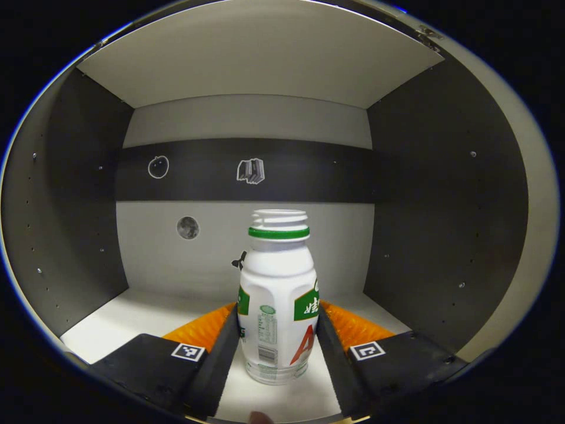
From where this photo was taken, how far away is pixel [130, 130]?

Looks like 234 millimetres.

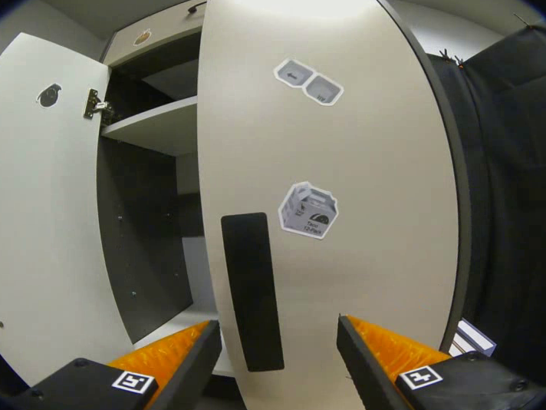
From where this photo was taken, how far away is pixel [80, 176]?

Looks like 302 millimetres.

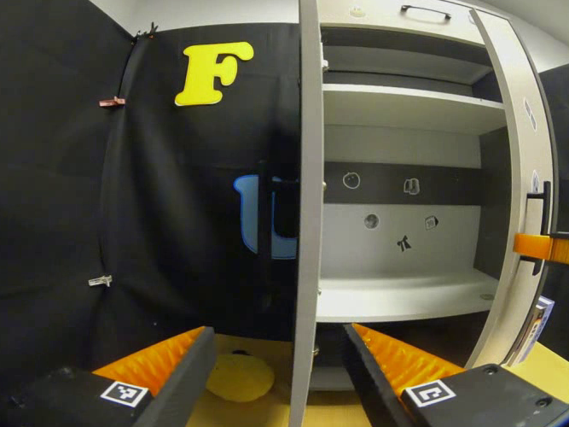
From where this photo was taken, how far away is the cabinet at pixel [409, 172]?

Looks like 660 millimetres.

